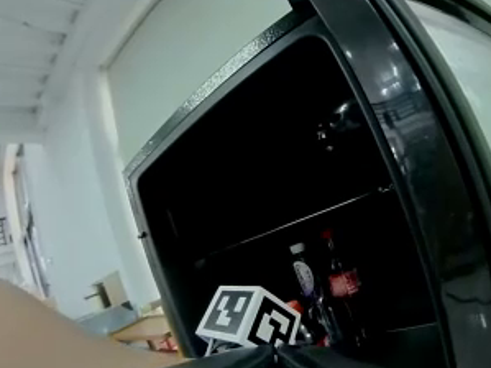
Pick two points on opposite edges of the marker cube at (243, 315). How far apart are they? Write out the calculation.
True size ≈ 10.6 cm
Edge pixels: (203, 318), (296, 312)
Apparent size = sqrt((296 - 203)^2 + (318 - 312)^2) = 93 px
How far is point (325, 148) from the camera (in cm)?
24.9
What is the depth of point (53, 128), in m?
1.857
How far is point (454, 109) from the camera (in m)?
0.095
